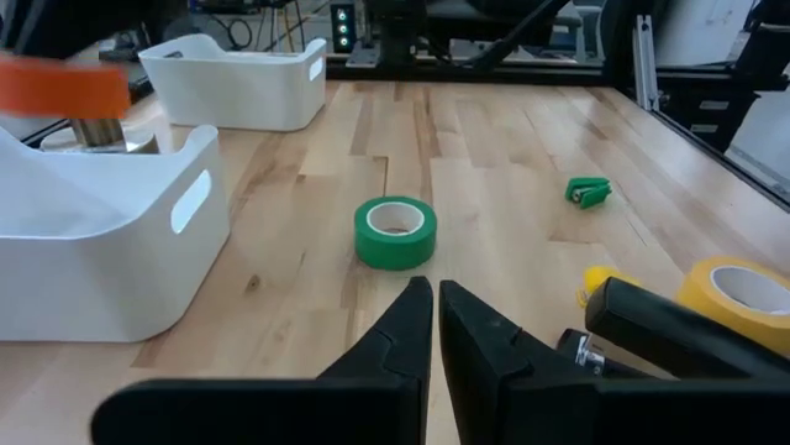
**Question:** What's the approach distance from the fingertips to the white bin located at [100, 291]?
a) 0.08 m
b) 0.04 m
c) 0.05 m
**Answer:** a

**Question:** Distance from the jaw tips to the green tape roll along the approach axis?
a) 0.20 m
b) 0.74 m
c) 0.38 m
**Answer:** a

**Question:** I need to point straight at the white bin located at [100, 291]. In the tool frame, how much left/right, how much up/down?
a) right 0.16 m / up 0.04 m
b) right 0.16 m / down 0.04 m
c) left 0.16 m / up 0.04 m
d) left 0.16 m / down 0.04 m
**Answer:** d

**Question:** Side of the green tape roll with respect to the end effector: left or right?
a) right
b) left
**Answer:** b

